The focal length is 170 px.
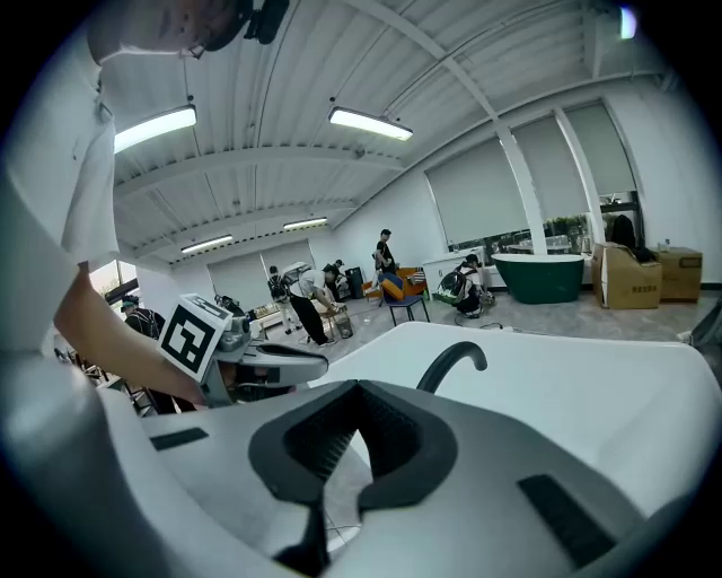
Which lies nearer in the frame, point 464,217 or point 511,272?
point 511,272

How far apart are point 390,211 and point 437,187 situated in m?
1.207

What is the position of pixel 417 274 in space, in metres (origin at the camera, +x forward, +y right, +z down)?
(3.206, 1.064, -0.354)

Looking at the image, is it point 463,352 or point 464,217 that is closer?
point 463,352

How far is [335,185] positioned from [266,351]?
12.457ft

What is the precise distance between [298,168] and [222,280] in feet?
10.886

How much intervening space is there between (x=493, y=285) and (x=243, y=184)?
432.0 cm

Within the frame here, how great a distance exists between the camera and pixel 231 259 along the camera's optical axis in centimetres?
369.5

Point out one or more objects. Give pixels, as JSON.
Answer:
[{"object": "bathtub", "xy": [586, 395]}, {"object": "spout", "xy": [451, 365]}]

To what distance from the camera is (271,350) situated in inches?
8.66

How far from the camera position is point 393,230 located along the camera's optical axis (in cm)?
384.7

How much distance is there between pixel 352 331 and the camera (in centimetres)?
274.0

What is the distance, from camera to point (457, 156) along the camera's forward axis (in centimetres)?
224.0

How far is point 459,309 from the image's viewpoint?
213.1cm

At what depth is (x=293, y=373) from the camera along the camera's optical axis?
7.04 inches

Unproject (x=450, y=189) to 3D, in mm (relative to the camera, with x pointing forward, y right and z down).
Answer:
(2588, 1570, -1866)

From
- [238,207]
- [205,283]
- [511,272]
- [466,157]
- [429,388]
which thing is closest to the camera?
[429,388]

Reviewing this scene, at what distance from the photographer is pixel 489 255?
99.39 inches
